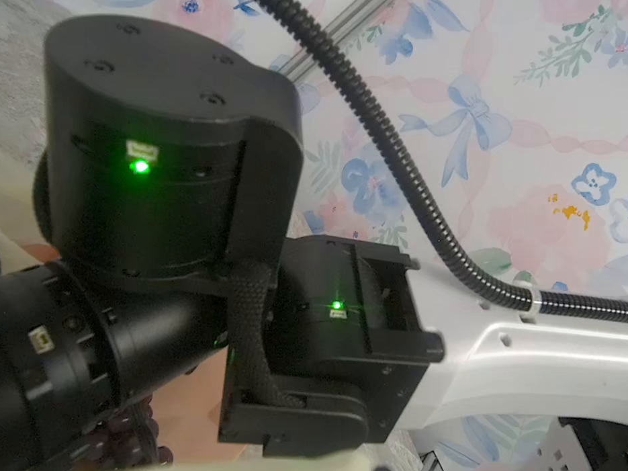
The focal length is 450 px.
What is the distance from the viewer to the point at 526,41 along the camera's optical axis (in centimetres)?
73.3

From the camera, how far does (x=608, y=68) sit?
664 millimetres

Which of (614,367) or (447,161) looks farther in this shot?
(447,161)

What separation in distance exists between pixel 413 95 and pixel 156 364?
77.0 centimetres

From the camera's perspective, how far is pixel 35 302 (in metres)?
0.15

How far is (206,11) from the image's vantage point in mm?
746

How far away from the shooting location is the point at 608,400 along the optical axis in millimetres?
218

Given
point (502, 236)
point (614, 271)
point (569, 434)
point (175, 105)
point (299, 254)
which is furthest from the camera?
point (502, 236)

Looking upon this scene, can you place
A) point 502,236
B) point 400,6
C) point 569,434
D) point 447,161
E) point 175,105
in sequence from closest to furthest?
point 175,105 → point 569,434 → point 502,236 → point 447,161 → point 400,6

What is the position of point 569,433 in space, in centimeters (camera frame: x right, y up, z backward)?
(18.9, -13.7, -31.1)

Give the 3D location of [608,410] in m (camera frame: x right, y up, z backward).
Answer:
(0.158, -0.088, -0.223)

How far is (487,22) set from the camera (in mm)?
768

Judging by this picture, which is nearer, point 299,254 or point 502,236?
point 299,254

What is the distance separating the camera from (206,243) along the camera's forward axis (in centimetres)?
15.0

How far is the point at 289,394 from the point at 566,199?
685 millimetres

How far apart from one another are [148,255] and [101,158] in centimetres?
3.3

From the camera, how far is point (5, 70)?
0.49 m

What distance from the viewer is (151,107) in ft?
0.38

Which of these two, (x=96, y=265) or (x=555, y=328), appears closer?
(x=96, y=265)

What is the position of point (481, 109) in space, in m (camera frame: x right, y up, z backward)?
(0.300, 0.210, -0.768)

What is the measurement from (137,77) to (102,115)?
0.01 meters

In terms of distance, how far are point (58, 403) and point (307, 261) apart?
91 mm

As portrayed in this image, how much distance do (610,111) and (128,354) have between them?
767 mm
